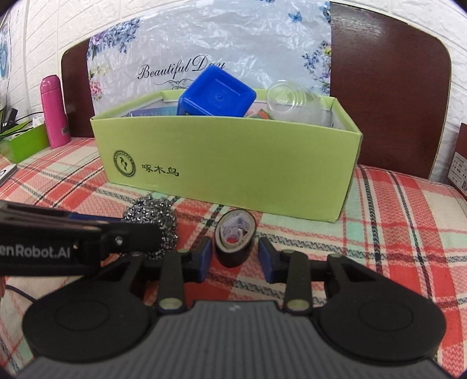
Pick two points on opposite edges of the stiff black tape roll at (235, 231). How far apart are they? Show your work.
Actual span ~ 4.1 cm
Edge pixels: (230, 267), (238, 209)
Span in the image = sqrt((238 - 230)**2 + (267 - 209)**2) = 59 px
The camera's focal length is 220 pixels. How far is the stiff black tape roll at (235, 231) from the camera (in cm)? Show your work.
Distance from the camera = focal length * actual span / span in the image = 220 * 4.1 / 59 = 15.3 cm
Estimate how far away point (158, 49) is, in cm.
29.9
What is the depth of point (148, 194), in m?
0.228
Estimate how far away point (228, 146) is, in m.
0.171
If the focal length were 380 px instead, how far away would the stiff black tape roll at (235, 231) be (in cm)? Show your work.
Distance from the camera = focal length * actual span / span in the image = 380 * 4.1 / 59 = 26.4 cm
